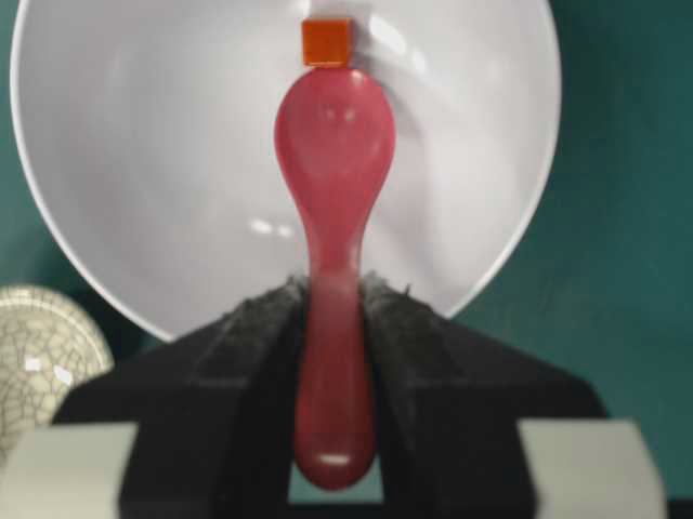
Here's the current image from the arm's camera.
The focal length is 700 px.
Verify: the point at (x=536, y=231) has smaller depth from the camera than the bowl at (x=465, y=195). Answer yes or no. -> no
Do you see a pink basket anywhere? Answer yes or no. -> no
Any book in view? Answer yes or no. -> no
distance camera the point at (x=531, y=224)
(in cm) Answer in a sentence. -> The camera is 28.1 cm from the point at (x=531, y=224).
Kindly provide the distance between the point at (x=479, y=202) and the red block at (x=326, y=40). (in cm) Answer in a sentence. -> That's roughly 7.4 cm.
